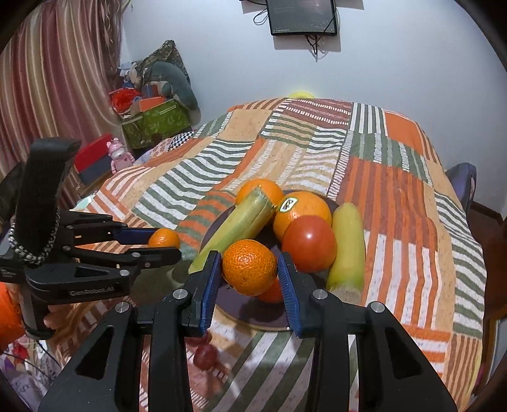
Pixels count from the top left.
Prompt: Ignore everything else; how wide is the small orange at (x=249, y=265) in cm? Leave out the unit.
Response: 3.6

Prompt: What depth would a depth sensor at the camera report for the small orange at (x=249, y=265) in cm? Leave out the unit.
Response: 11.0

Prompt: So how far away from us is the small dark red fruit at (x=206, y=354) in this picture in cm? Leave out the unit.
Response: 13.5

